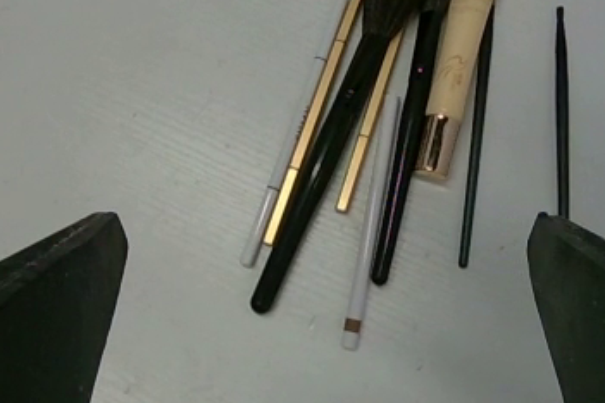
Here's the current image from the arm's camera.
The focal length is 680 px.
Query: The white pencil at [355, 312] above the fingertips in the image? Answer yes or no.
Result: No.
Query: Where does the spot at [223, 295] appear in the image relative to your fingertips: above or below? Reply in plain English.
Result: In the image, the spot at [223, 295] is below the fingertips.
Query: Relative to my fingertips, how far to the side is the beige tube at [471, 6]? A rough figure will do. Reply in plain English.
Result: Compared with the fingertips, the beige tube at [471, 6] sits off to the side by 8 centimeters to the right.
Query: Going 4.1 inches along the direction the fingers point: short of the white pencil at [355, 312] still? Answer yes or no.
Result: No
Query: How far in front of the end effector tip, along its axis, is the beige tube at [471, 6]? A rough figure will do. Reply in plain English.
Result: Moving straight along its axis, the tool tip reaches the level of the beige tube at [471, 6] after 20 centimeters.
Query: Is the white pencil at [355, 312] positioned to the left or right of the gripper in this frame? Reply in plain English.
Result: Compared with the jaws, the white pencil at [355, 312] is off to the right.
